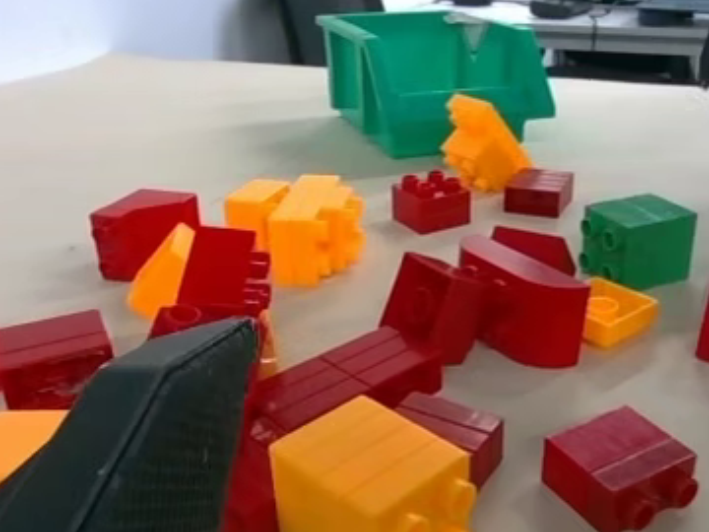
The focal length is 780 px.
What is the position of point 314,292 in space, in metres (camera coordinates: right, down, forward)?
(-0.017, 0.012, 0.350)

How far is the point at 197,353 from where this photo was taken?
8.5 centimetres

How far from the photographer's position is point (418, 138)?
1.754ft

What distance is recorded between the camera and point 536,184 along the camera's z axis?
0.427m

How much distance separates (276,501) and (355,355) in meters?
0.072

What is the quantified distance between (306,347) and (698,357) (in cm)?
15.0

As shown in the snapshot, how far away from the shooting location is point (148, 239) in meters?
0.366

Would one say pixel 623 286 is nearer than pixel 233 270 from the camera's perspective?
No

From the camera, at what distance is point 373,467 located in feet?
0.580

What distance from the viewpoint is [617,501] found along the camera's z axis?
18.7cm

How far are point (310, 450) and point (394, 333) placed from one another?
3.47 inches

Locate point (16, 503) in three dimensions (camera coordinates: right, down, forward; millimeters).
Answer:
(-26, 19, 64)

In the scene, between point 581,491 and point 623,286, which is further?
point 623,286

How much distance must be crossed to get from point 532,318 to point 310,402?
0.283 feet

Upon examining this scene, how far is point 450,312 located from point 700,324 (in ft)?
0.363

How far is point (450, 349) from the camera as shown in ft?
0.893

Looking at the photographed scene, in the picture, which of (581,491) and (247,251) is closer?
(581,491)

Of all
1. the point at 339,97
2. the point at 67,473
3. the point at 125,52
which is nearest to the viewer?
the point at 67,473

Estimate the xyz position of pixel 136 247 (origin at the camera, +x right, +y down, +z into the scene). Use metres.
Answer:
(-0.096, -0.008, 0.365)

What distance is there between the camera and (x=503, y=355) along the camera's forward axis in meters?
0.282

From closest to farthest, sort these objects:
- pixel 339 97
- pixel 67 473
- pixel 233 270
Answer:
pixel 67 473 < pixel 233 270 < pixel 339 97

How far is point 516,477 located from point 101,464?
0.172m

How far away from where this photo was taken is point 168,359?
8.0 cm
